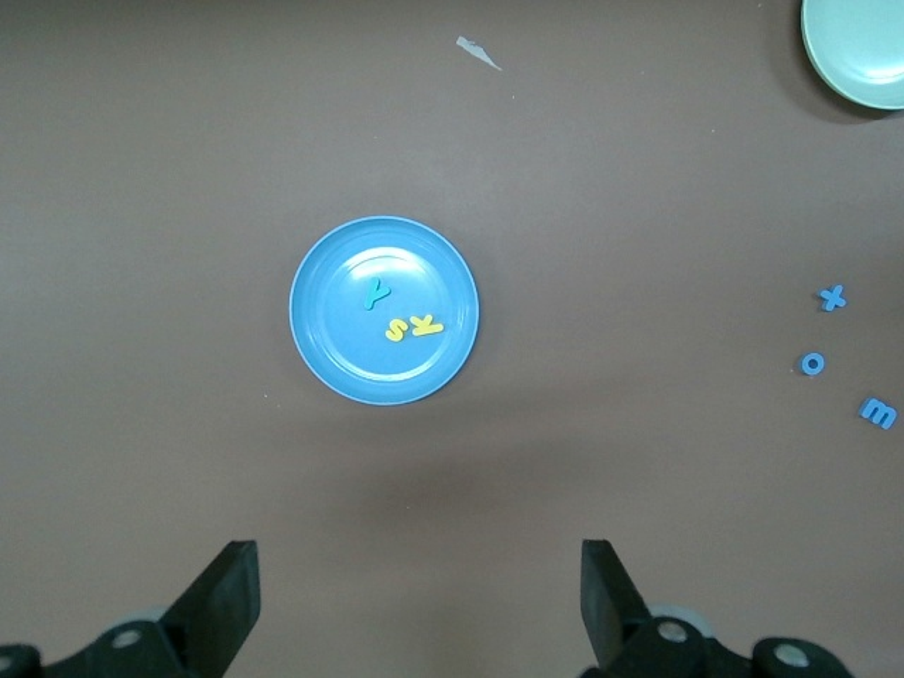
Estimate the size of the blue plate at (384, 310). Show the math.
Actual size ≈ 19.8 cm
Edges: (384, 216), (384, 404)
Size in the image = 404 - 216 = 188 px
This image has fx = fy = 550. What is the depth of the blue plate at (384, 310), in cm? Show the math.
Depth = focal length × actual size / size in the image = 550 × 19.8 / 188 = 57.9 cm
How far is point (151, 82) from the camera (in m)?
0.56
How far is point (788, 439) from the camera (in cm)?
61.7
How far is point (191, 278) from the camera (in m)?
0.59
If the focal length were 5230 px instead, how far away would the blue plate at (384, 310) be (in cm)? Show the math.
Depth = focal length × actual size / size in the image = 5230 × 19.8 / 188 = 550.8 cm
